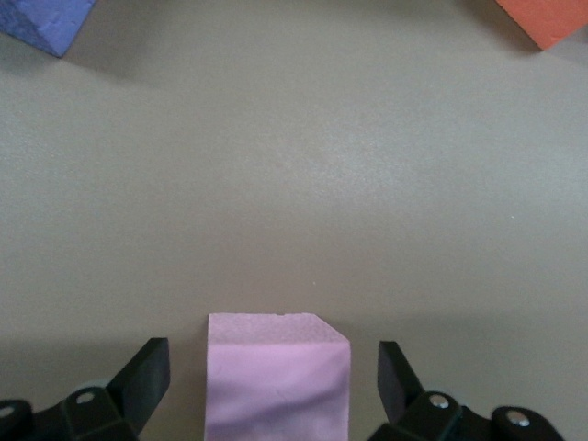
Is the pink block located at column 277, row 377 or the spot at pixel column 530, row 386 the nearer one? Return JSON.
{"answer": "pink block located at column 277, row 377"}
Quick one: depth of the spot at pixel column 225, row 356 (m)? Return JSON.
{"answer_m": 0.129}
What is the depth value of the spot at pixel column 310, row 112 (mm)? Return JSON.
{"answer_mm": 213}
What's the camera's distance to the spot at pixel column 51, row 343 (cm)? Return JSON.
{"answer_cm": 17.6}
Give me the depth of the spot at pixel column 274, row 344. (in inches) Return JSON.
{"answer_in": 5.3}
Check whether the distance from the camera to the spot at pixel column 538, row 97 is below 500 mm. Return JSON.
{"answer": true}
